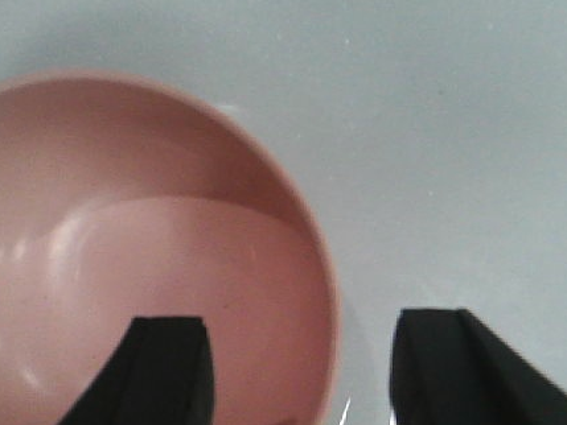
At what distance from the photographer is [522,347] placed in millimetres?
223

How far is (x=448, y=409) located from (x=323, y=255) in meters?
0.100

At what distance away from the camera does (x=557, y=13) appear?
21.1 centimetres

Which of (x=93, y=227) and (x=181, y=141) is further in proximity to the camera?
(x=93, y=227)

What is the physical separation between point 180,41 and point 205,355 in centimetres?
14.7

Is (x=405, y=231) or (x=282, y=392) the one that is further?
(x=405, y=231)

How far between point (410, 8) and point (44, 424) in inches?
7.23

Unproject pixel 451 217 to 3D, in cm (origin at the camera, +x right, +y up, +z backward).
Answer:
(5.7, -0.2, -22.2)

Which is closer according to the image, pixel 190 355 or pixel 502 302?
pixel 190 355

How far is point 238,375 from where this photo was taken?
8.30 inches

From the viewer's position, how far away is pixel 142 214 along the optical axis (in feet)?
0.725

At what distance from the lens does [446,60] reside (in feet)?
0.712

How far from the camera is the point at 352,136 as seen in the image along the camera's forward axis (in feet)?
0.730

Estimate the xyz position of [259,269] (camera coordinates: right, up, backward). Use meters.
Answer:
(-0.008, -0.019, -0.214)

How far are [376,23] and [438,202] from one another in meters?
0.065

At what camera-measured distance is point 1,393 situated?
0.218 meters

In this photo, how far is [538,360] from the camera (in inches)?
8.78

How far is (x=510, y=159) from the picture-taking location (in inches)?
8.57

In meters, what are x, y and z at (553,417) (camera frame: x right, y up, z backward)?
(0.033, -0.025, -0.080)

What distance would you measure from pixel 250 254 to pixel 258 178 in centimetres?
3.0

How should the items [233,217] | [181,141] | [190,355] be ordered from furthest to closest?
[233,217] > [181,141] > [190,355]

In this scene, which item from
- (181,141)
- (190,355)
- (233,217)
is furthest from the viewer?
(233,217)

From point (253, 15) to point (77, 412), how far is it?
0.539 feet
